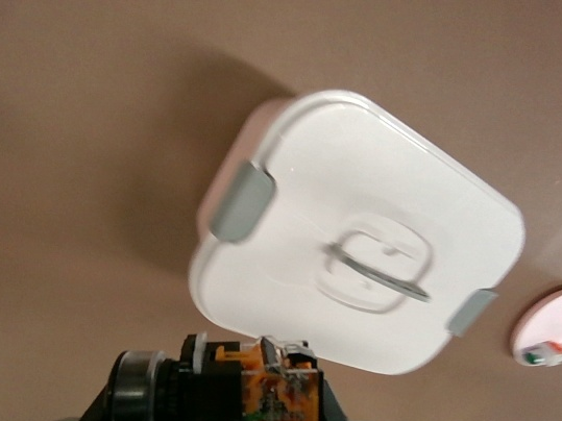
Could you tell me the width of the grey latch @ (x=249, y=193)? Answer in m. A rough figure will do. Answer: 0.03 m
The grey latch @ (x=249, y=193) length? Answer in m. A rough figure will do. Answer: 0.06 m
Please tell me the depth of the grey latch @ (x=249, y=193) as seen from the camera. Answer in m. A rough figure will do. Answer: 0.32 m
